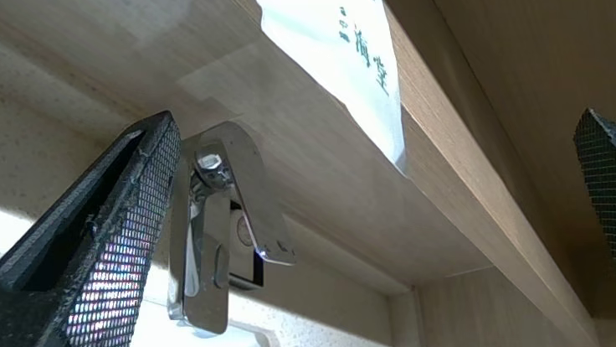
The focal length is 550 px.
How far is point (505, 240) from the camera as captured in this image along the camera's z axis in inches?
13.01

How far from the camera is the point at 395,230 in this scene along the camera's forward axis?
66.9 centimetres

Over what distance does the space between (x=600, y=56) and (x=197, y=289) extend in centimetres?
34.8

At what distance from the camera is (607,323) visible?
0.695m

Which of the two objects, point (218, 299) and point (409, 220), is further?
point (409, 220)

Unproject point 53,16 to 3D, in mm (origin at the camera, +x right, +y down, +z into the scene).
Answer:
(-161, -100, 351)

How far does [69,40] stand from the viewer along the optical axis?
0.369 meters

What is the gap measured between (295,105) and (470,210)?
0.200 meters

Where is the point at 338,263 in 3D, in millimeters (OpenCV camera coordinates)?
(41, 120, 729)

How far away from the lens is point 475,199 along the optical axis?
0.274 m

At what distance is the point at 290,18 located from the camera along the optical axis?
10.5cm

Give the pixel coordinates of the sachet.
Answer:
(327, 8)

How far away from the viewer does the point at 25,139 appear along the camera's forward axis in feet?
1.294

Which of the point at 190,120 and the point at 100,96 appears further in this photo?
the point at 190,120

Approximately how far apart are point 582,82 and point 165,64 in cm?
33.3

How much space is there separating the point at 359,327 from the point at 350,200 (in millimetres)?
253

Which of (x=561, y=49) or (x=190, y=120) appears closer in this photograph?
(x=561, y=49)

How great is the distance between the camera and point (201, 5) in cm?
34.8
